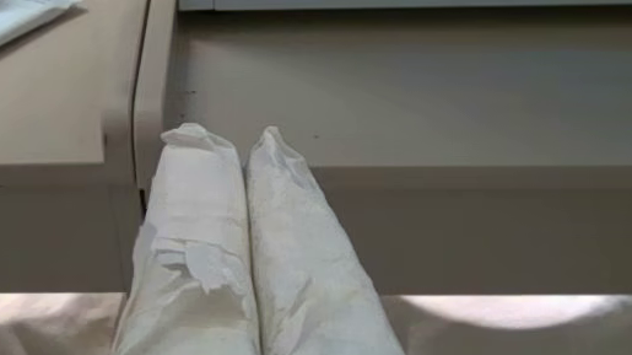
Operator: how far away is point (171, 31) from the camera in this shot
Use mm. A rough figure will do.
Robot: 450 millimeters
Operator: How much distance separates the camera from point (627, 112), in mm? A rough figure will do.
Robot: 456 millimeters
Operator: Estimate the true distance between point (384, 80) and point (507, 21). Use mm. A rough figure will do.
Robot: 105 millimeters
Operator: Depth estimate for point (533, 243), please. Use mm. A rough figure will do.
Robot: 449 millimeters
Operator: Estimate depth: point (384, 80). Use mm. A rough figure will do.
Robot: 468 millimeters
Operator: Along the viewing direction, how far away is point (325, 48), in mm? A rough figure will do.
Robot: 492 millimeters
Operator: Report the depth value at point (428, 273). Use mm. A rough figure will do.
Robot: 458 millimeters
